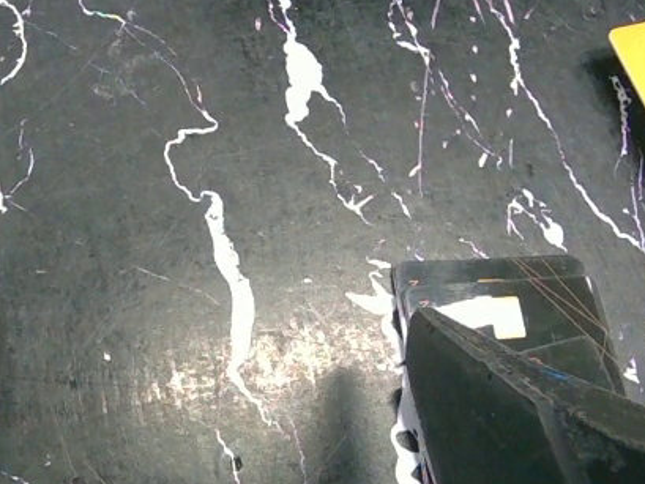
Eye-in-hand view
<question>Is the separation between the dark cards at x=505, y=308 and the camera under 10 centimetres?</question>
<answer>No.</answer>
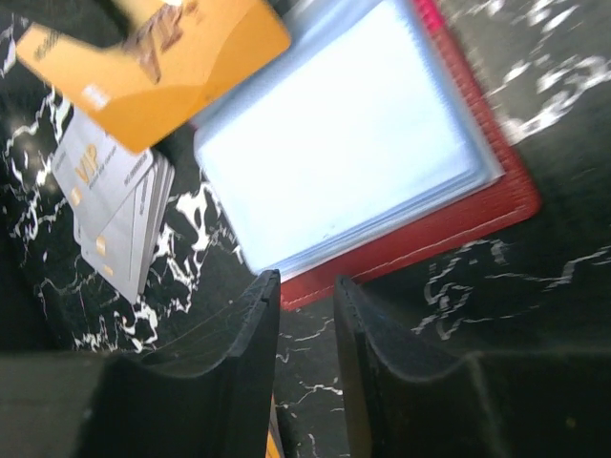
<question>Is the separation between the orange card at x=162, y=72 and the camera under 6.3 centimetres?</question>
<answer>No.</answer>
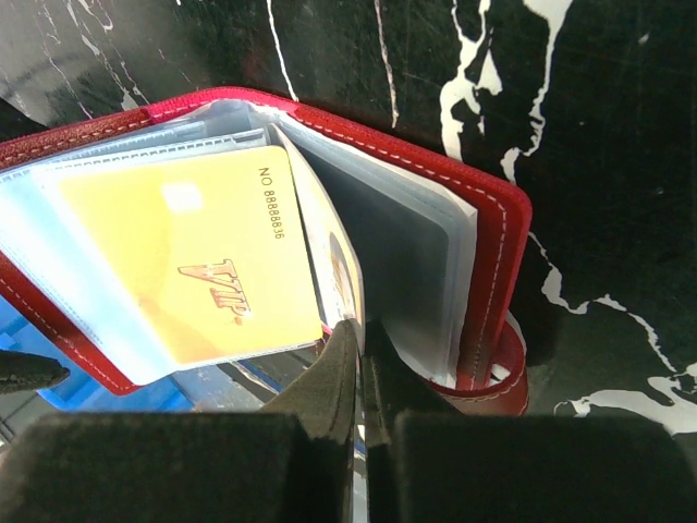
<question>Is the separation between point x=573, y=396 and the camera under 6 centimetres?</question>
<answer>No.</answer>
